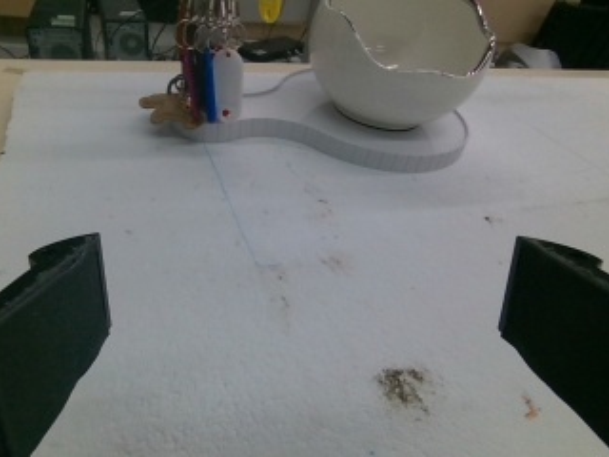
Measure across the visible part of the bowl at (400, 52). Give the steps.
True size: about 12.2 cm
Edges: (313, 64), (488, 64)
Size in pixels = 488 - 313 = 175 px
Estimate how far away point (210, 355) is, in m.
0.176
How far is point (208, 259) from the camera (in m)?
0.217
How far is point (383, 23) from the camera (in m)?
0.353
